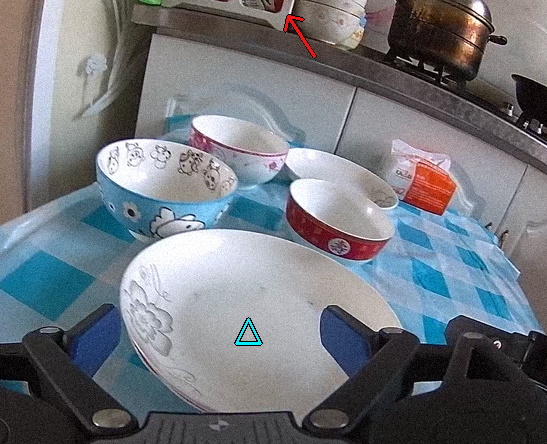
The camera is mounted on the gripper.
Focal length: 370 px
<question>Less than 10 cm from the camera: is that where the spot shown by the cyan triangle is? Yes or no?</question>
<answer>No</answer>
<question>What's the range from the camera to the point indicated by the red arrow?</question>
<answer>About 57.1 cm</answer>
